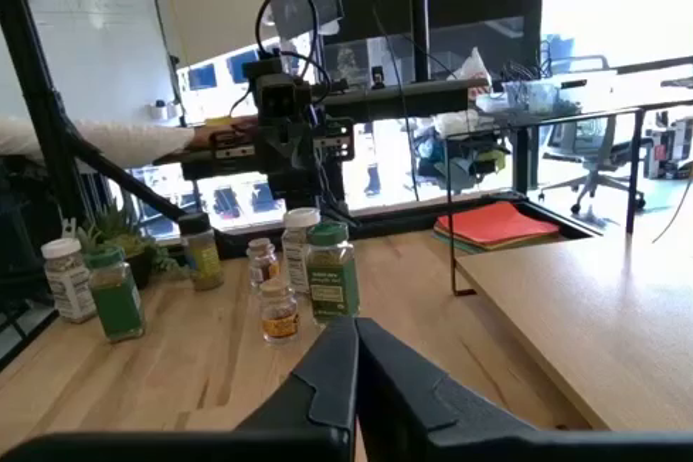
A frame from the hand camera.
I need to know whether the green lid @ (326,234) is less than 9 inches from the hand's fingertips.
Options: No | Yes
No
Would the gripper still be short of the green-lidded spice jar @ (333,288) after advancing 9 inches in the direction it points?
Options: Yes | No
Yes
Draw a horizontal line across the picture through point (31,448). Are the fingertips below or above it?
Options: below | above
above
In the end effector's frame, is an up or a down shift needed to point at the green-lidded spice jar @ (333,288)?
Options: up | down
down
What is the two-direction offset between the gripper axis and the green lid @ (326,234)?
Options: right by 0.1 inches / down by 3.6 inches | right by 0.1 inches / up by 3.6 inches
right by 0.1 inches / down by 3.6 inches
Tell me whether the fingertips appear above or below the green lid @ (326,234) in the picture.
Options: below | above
below
